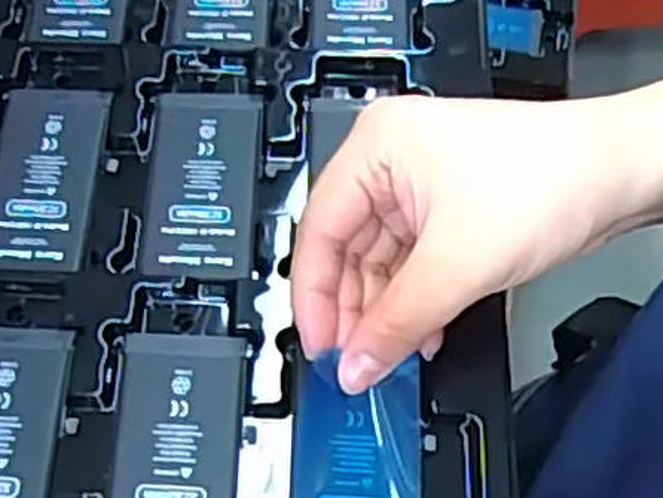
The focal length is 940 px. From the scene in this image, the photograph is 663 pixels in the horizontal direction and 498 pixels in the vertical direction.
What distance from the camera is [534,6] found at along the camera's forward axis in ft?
2.320

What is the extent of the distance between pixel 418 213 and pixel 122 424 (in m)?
0.126

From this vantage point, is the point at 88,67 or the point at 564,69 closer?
the point at 88,67

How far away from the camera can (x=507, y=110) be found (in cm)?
30.8

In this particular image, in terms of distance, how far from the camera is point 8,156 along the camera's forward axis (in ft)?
1.226

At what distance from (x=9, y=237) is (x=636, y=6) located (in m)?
1.294

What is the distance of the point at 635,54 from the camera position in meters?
1.552

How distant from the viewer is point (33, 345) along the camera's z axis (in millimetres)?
335

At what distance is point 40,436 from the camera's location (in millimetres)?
319

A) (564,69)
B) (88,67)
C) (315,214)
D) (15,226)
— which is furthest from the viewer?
(564,69)

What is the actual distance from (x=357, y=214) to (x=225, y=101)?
111 millimetres

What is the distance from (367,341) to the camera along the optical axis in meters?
0.305

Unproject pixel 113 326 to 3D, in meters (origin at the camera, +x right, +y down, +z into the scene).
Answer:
(-0.078, 0.028, 0.334)

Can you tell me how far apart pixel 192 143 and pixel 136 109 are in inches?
1.10

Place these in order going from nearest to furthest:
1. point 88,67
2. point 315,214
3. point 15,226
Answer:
point 315,214
point 15,226
point 88,67

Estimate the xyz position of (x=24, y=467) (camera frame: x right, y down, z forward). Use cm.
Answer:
(-10.5, 7.4, 31.3)

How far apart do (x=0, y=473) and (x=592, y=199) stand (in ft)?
0.698

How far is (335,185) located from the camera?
0.301 metres

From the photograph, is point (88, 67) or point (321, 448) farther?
point (88, 67)

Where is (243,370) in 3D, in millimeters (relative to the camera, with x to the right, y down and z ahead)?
(-32, 44, 335)

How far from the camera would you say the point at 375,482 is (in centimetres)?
31.7

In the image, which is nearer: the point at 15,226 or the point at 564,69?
the point at 15,226

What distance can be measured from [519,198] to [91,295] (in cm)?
15.7
